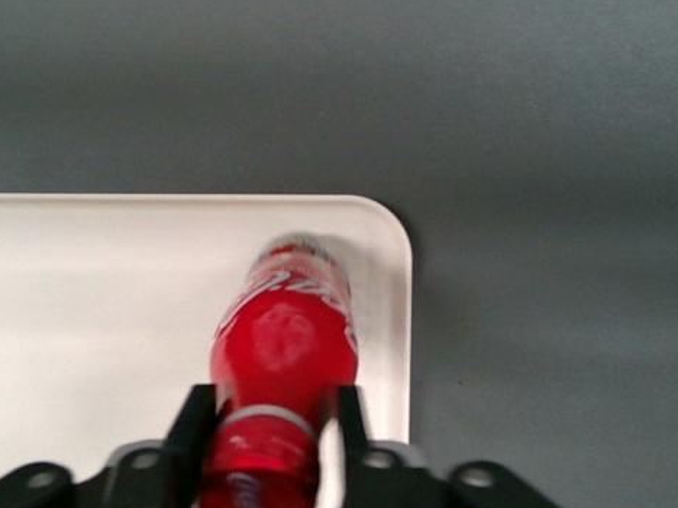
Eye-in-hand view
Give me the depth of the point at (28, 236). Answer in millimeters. 319 mm
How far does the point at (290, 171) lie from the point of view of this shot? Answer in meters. 0.316 m
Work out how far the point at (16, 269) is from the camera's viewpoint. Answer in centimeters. 32.0 cm
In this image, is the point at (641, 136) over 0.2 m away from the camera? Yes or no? yes
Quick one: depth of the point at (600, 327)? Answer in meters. 0.320 m
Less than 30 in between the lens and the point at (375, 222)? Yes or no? yes
